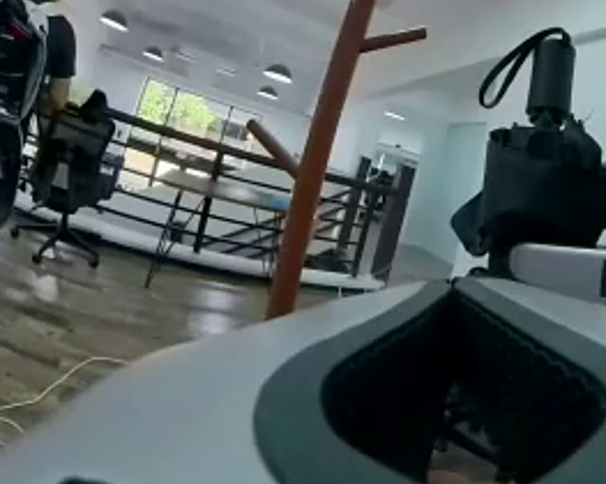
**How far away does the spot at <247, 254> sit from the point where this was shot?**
about 360.5 cm

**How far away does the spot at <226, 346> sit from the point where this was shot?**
about 8.8 cm

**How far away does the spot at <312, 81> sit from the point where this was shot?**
about 518.7 cm

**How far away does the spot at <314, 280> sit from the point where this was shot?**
about 332.9 cm

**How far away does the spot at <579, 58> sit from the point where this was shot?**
about 122.9 cm

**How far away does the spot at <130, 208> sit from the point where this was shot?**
about 313.8 cm

